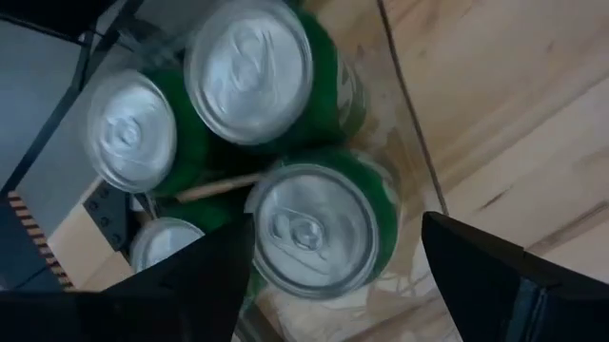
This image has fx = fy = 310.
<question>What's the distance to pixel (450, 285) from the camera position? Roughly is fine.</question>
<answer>0.09 m</answer>
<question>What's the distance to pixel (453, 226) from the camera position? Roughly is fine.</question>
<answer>0.09 m</answer>
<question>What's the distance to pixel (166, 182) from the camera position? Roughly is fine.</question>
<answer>0.13 m</answer>
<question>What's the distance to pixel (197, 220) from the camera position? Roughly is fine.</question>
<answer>0.13 m</answer>
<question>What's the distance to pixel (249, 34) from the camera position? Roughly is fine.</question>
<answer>0.11 m</answer>
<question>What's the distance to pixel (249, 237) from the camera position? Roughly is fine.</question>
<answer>0.10 m</answer>
